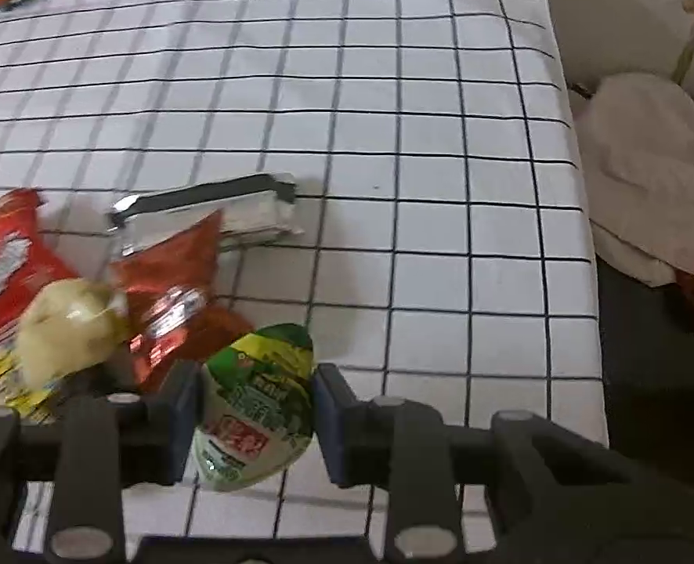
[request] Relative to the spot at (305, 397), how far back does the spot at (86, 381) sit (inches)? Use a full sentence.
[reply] The front-to-back separation from the spot at (305, 397) back to the spot at (86, 381) is 6.6 inches.
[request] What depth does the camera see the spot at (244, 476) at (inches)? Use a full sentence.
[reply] The scene depth at the spot at (244, 476) is 5.4 inches.
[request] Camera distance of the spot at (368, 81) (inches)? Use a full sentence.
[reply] The camera is separated from the spot at (368, 81) by 16.9 inches.
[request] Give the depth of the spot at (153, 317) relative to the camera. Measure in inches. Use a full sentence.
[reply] The estimated depth of the spot at (153, 317) from the camera is 12.0 inches.
